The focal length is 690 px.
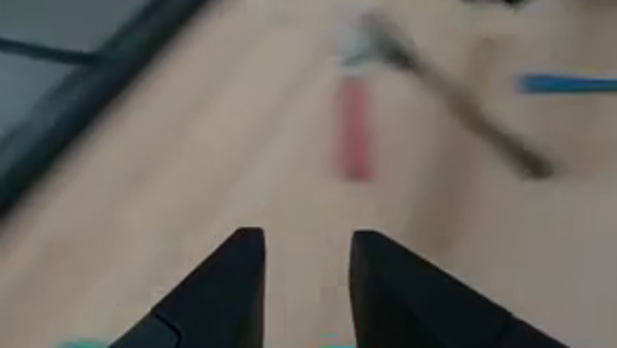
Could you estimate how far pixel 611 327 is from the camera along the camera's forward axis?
1.175ft

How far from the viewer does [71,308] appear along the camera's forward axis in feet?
1.273

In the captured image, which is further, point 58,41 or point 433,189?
point 58,41

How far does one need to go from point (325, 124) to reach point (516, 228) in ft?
0.496

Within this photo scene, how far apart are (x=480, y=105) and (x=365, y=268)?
42.0 cm

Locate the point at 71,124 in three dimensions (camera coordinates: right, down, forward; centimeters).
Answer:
(-17.5, -3.7, 49.2)

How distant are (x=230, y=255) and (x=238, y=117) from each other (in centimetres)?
41.7

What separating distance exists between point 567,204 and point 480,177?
53 millimetres

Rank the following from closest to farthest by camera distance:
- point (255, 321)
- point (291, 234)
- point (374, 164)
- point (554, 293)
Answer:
1. point (255, 321)
2. point (554, 293)
3. point (291, 234)
4. point (374, 164)

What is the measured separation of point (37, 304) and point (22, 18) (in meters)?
2.317

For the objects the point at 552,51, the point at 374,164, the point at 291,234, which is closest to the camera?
the point at 291,234

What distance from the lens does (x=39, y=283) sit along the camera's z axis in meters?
0.403

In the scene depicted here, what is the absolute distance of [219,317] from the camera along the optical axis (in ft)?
0.242

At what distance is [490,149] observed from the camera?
0.460m

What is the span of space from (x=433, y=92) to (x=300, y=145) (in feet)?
0.360

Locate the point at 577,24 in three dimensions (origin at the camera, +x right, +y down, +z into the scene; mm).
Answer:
(214, -120, 562)

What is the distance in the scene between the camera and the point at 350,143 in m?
0.475

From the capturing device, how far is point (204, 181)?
0.457 m

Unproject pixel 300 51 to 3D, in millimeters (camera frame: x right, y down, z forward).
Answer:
(-8, -101, 564)

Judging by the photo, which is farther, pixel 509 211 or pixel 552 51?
pixel 552 51

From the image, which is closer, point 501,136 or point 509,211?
point 509,211

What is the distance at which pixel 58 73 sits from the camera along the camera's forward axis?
6.994 feet

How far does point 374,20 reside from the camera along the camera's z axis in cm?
58.6
